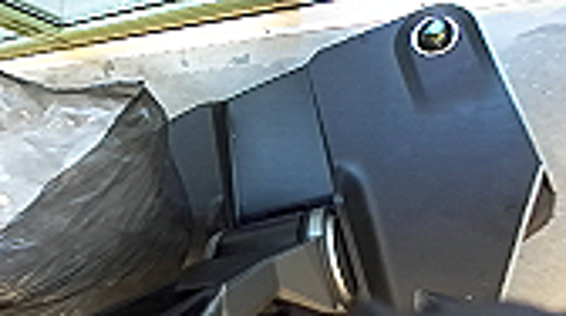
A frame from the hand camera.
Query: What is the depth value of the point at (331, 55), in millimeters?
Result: Approx. 469 millimeters
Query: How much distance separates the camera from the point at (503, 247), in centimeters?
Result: Approx. 33.1 centimeters
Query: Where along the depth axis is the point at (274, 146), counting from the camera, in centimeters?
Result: Approx. 52.0 centimeters
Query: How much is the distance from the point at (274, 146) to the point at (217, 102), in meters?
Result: Approx. 0.161 meters
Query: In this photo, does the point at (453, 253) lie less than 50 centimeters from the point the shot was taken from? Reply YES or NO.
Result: YES
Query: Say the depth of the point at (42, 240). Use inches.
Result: Approx. 9.9 inches
